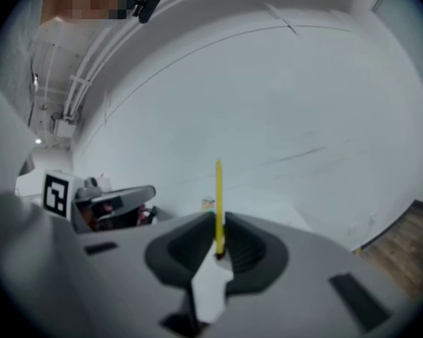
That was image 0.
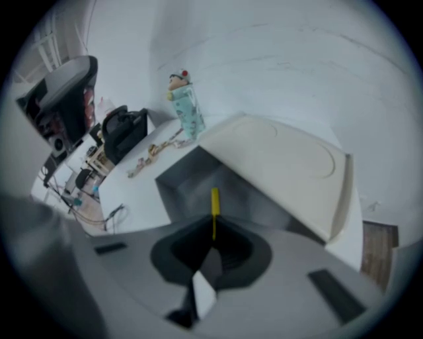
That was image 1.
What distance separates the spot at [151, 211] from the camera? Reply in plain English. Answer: Estimated at 7.9in.
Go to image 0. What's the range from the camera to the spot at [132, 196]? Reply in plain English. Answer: The spot at [132, 196] sits about 6.2in away.
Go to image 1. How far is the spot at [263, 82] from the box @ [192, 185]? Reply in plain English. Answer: approx 15.3in
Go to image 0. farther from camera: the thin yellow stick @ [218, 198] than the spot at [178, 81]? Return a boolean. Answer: False
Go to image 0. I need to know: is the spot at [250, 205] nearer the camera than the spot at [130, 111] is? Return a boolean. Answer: True
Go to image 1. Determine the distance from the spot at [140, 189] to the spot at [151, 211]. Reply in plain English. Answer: Around 4.1in.
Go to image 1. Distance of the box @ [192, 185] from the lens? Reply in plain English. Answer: Maybe 8.2in.
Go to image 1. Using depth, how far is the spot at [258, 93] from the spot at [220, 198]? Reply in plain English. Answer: Around 14.6in.
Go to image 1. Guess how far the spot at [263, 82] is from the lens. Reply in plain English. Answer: Somewhere near 9.8in.
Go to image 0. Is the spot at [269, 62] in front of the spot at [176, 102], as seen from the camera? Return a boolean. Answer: True
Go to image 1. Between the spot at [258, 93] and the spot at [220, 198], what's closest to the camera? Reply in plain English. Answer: The spot at [220, 198].
